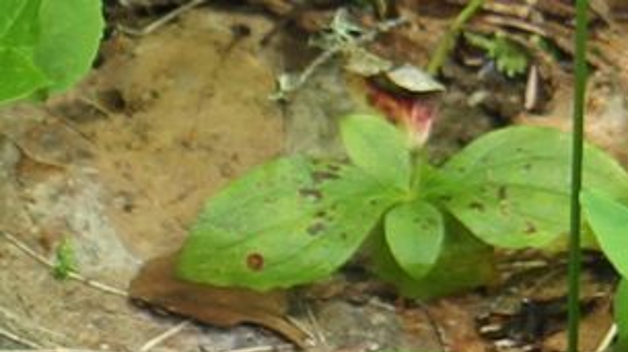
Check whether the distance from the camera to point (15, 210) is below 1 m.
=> yep
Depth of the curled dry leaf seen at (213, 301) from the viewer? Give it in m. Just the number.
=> 0.676
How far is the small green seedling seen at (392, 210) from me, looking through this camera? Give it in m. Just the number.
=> 0.665
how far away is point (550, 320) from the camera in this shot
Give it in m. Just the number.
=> 0.690
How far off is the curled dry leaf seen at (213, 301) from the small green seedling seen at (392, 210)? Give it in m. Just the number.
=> 0.059
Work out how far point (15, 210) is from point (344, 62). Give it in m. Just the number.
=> 0.120
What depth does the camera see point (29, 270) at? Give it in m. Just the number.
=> 0.675
